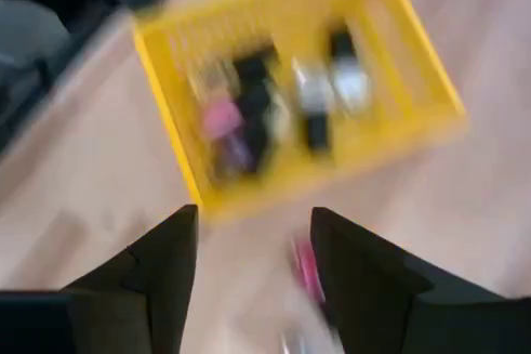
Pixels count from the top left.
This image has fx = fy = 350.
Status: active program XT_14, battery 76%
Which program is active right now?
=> XT_14
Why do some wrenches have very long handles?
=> A longer handle gives more leverage, so it takes less force to turn a tight bolt.
What's the left-right separation from the fingertips to the basket at column 416, row 62? Roughly is fine. Tell me briefly.
=> 10 cm to the right, roughly.
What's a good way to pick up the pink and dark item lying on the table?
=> Gently, across its narrow side
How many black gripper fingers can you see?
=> Two
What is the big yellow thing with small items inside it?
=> It is an open yellow basket holding an assortment of small items.
What is the depth gap between the gripper fingertips and the basket at column 416, row 62, along the approach direction only? Roughly is fine. Tell me briefly.
=> It's 11 cm.
